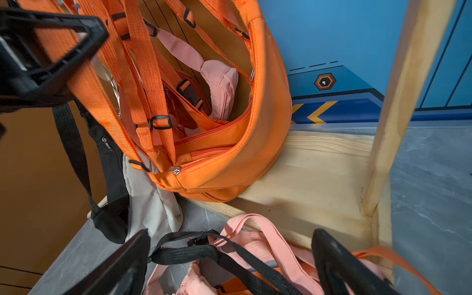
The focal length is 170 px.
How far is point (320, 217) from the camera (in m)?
0.323
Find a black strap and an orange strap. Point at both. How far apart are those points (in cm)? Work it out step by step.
Black strap: at (166, 256), depth ≈ 30.3 cm
Orange strap: at (379, 251), depth ≈ 21.3 cm
Difference across the image ≈ 31.7 cm
Depth difference = 30.3 − 21.3 = 9.0 cm
Straight-line distance = √(difference across the image² + depth difference²) = √(31.7² + 9.0²) = 33.0 cm
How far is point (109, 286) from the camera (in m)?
0.065
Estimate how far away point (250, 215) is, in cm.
29.5
